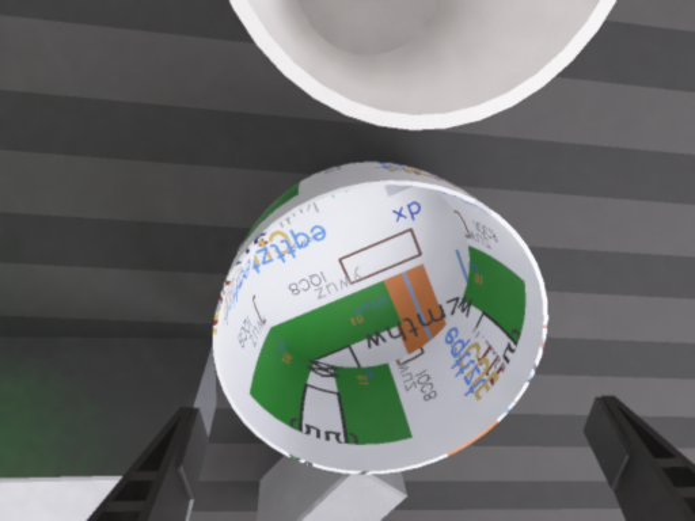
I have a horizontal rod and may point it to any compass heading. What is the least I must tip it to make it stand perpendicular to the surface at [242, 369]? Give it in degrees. Approximately 3°.
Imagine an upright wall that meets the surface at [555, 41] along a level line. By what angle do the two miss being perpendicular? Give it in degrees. Approximately 82°.
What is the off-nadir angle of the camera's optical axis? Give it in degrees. Approximately 23°.
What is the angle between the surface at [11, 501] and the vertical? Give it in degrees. Approximately 90°.
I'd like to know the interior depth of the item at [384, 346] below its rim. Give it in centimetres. Approximately 6 centimeters.
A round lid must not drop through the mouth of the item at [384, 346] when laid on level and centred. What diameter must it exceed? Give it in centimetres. Approximately 11 centimeters.
